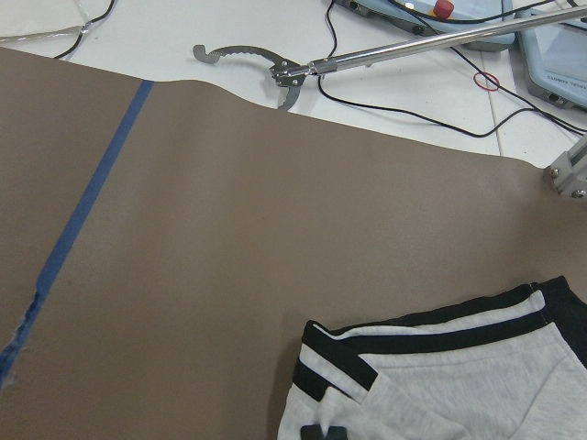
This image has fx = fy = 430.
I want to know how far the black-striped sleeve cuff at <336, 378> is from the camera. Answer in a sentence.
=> I'd estimate 238 millimeters.
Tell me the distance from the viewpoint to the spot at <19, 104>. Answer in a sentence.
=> I'd estimate 331 millimeters.
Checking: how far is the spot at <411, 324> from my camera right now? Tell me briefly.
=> Estimated at 286 millimeters.
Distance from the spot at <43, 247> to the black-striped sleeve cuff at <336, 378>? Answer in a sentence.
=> My estimate is 199 millimeters.
